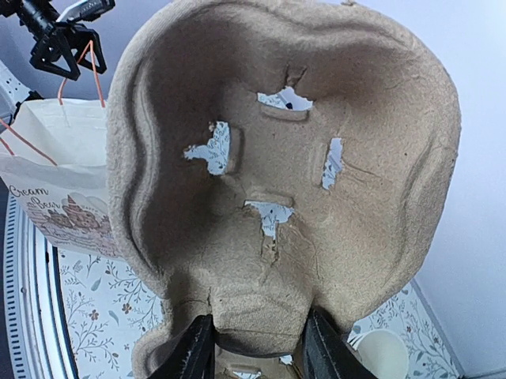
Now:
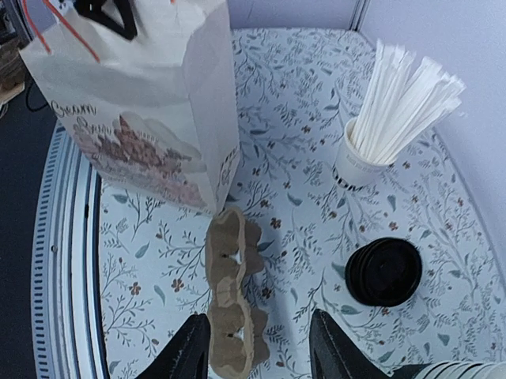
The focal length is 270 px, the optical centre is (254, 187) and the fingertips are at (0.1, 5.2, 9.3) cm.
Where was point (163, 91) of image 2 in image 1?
[100, 180]
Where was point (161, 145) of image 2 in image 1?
[99, 213]
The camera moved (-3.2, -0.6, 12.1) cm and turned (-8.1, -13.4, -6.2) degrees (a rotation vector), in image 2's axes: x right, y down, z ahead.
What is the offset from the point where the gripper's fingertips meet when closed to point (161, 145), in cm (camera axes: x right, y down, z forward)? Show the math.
Same point in image 1: (99, 213)
Lens distortion: too large to triangulate
Estimated depth ≈ 26.1 cm
Right of the camera ≈ -9.4 cm
Down from the camera ≈ -4.3 cm
Offset = (right, down, depth) − fingertips = (-9.4, -4.3, 26.1) − (0.1, 5.2, 9.3) = (-9.5, -9.5, 16.8) cm
If I closed now, would that point be between the fingertips? no
